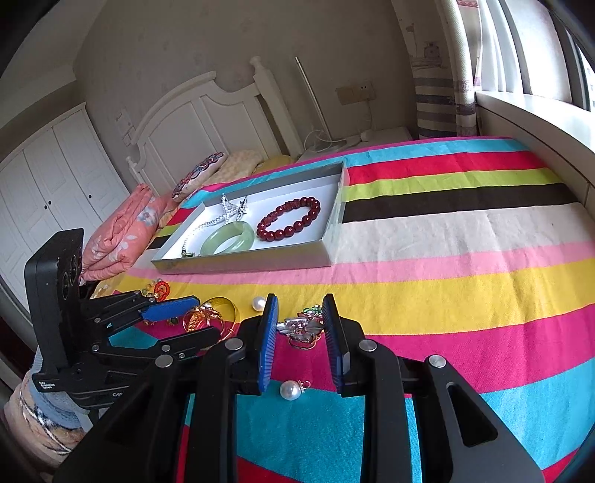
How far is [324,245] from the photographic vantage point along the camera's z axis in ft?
0.608

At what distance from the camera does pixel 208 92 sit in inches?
38.34

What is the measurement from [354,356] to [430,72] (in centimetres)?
79.3

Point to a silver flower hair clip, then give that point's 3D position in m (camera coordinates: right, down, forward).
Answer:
(303, 329), at (0.002, 0.045, 0.117)

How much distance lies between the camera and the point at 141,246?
100.4 cm

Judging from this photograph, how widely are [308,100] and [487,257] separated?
3.508 feet

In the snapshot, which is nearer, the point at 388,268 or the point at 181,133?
the point at 388,268

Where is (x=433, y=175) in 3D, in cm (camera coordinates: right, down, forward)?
(17.3, -9.1, 24.9)

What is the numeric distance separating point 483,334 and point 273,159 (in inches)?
45.42

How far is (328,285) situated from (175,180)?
1.707 meters

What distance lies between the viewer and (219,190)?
0.551 meters

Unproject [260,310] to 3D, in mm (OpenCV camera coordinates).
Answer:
(-33, 55, 188)

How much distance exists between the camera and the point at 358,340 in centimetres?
8.1

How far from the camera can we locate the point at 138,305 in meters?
0.170

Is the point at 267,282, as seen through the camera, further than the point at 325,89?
No

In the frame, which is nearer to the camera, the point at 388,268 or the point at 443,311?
the point at 443,311

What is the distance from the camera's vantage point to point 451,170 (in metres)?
0.241

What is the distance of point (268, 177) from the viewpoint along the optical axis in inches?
18.24
